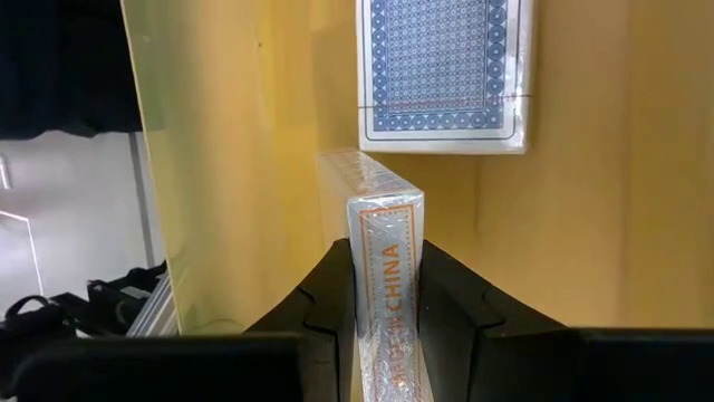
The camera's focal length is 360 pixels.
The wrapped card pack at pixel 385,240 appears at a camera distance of 8.5 cm.
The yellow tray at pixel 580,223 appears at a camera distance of 11.9 cm.
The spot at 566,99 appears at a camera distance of 11.4 cm.
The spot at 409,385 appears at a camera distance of 9.8 cm.
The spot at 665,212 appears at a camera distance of 10.8 cm.
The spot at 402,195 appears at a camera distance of 8.5 cm.
